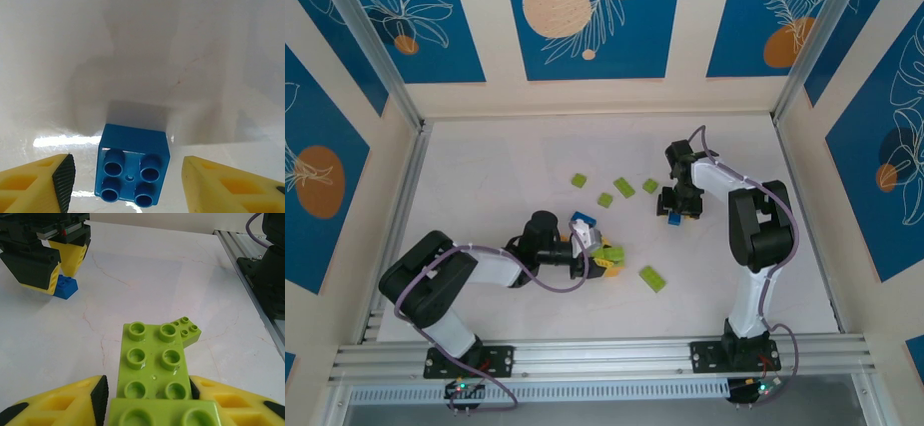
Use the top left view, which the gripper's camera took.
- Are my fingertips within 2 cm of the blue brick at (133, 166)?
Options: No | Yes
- Yes
